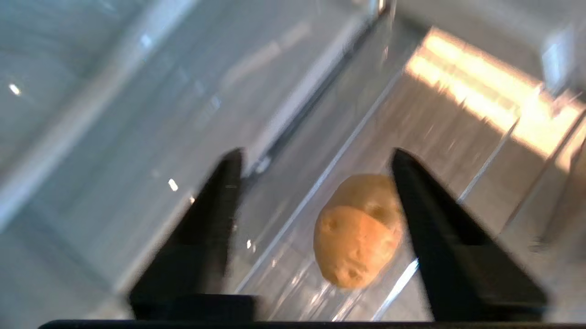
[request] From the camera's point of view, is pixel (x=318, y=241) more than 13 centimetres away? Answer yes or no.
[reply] yes
